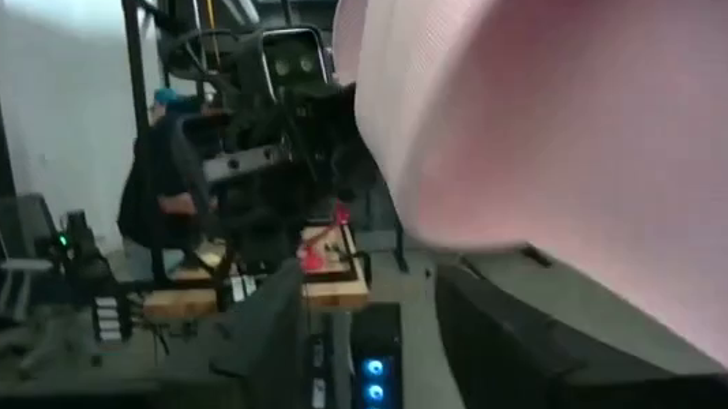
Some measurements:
distance from camera to point x=263, y=308 (meters)?

~0.08 metres.

Camera distance of point x=300, y=120 (meters)?

~0.26 metres.

Length of the straight line joining point x=316, y=370 and point x=18, y=329 (meters)?

~2.30 metres.

Tell me if point x=18, y=329 is beyond 6 metres from the camera.

No.

Which one is deeper in the image, point x=316, y=370 or point x=93, y=47?

Point x=93, y=47.

What's the camera's distance to point x=57, y=360 (meters)?

~2.62 metres.

